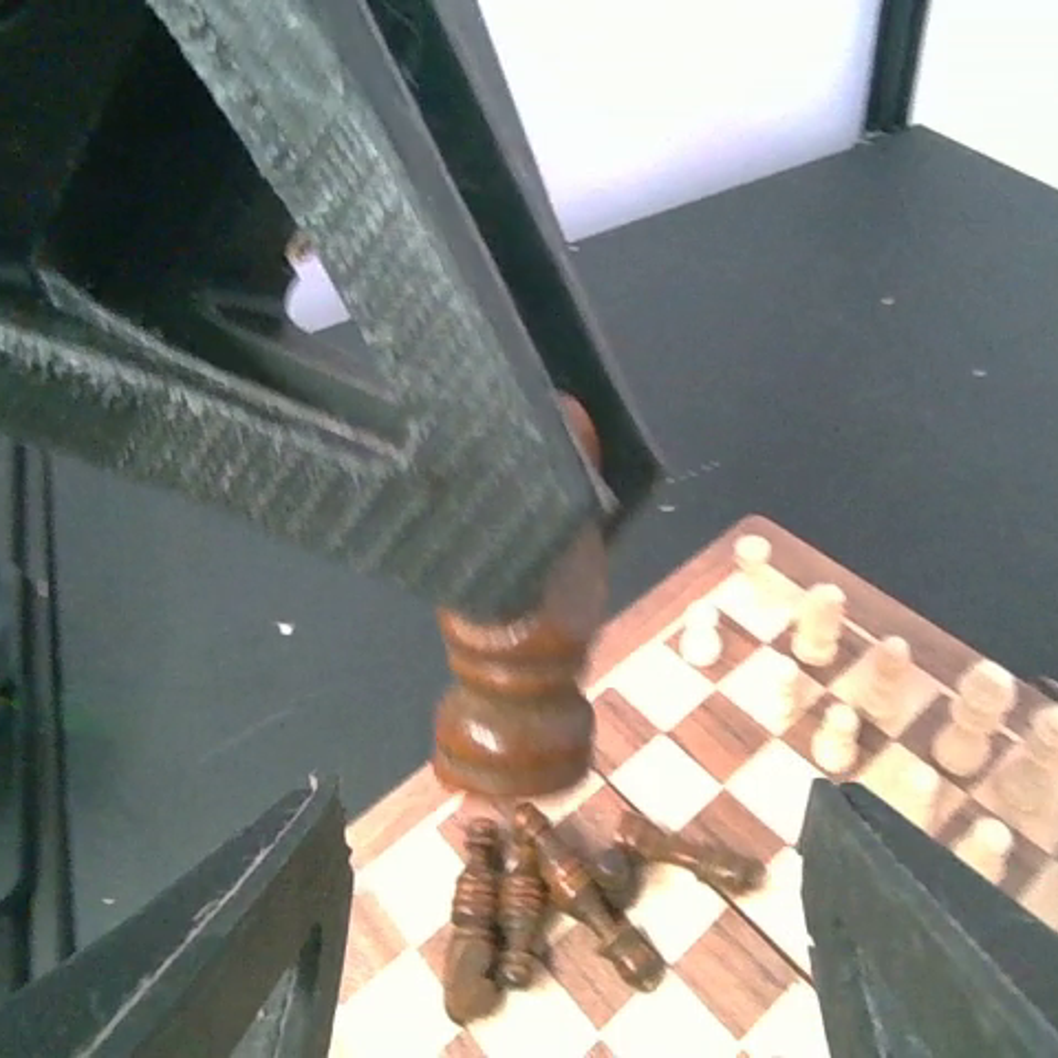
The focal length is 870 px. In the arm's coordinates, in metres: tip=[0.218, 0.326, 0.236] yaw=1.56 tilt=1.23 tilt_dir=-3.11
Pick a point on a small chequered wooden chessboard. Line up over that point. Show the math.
Small chequered wooden chessboard: pixel (699, 750)
Going straight down, the gripper lands at: (576, 831)
Offset right in the picture ≈ 0.028 m
Offset up in the picture ≈ 0.125 m
Picture right, in the arm's axes = (cos(yaw), sin(yaw)) = (cos(1.56), sin(1.56)) = (0.011, 1.000)
Picture up, in the arm's axes = (-sin(yaw), cos(yaw)) = (-1.000, 0.011)
Move = offset right × picture right + offset up × picture up = 0.028 × (0.011, 1.000) + 0.125 × (-1.000, 0.011) = (-0.125, 0.029) m
Goal = tip + move = (0.218, 0.326) + (-0.125, 0.029) = (0.093, 0.355) m
Distance to move = √((-0.125)² + 0.029²) = 0.128 m
Already lined up (within 0.02 m)? 0.128 ≥ 0.02, so no
